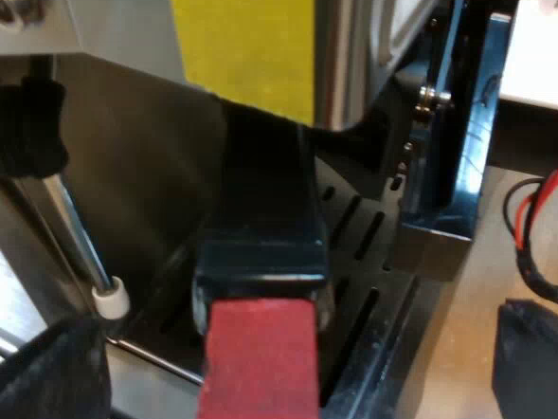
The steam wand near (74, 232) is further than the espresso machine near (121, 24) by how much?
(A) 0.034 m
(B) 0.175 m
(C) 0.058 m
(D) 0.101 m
(D)

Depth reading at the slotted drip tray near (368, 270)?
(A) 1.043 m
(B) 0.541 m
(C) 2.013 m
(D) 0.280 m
(D)

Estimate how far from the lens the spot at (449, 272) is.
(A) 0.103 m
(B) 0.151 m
(B)

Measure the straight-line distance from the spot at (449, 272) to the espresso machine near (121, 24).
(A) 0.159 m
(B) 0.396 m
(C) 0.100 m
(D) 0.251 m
(C)

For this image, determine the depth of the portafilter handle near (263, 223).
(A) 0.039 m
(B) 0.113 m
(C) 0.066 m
(B)

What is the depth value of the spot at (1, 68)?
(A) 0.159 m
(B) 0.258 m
(A)

